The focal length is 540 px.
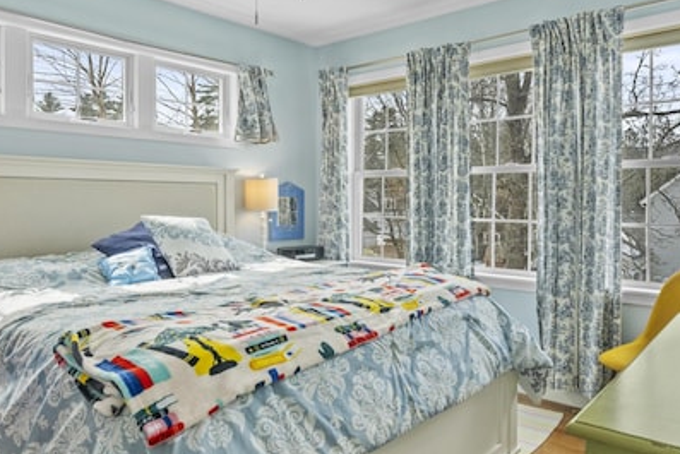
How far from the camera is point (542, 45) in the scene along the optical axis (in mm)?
3198

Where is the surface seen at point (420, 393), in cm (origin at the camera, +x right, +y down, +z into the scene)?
(29, 59, 190)

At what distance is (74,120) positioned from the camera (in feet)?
11.6

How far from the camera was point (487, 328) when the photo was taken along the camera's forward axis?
2.30 meters

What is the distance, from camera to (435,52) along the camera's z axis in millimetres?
3825

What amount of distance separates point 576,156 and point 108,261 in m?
2.66

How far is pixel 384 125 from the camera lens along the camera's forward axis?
4.55 meters

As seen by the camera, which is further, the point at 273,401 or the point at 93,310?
the point at 93,310

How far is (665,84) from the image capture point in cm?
292

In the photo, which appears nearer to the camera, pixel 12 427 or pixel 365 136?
pixel 12 427

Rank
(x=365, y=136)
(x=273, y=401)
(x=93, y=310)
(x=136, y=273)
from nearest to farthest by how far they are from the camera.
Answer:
(x=273, y=401) < (x=93, y=310) < (x=136, y=273) < (x=365, y=136)

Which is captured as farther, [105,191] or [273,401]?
[105,191]

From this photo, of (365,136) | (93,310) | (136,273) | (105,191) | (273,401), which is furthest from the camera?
(365,136)

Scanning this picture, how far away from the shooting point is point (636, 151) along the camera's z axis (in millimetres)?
3048

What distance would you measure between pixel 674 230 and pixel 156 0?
3.69 metres

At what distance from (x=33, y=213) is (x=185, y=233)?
812 mm

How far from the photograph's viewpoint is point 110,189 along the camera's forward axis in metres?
3.54

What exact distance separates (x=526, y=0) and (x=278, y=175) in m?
2.40

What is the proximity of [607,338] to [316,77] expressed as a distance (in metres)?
3.26

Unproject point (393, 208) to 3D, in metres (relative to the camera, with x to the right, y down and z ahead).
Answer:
(0.47, -0.16, 4.52)

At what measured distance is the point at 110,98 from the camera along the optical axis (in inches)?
147

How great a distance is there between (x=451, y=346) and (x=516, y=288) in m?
1.66

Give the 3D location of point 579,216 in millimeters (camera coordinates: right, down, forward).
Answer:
(1451, -61, 3066)
